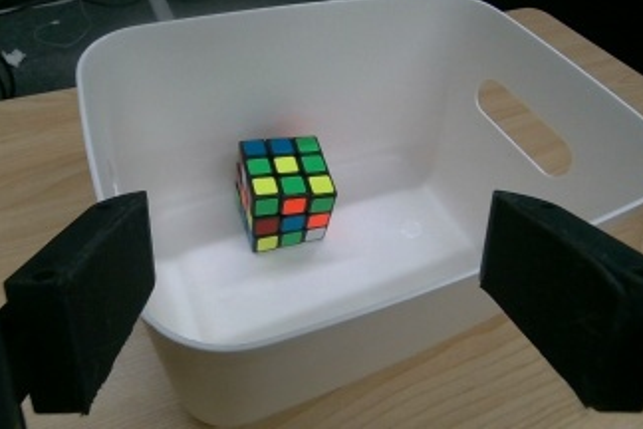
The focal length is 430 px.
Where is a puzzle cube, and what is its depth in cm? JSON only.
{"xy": [282, 181], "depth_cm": 27.9}
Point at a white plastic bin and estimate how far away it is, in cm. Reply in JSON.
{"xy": [358, 72], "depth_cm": 30.5}
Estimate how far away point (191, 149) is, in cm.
29.3
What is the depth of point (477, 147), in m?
0.317
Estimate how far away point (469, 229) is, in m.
0.335
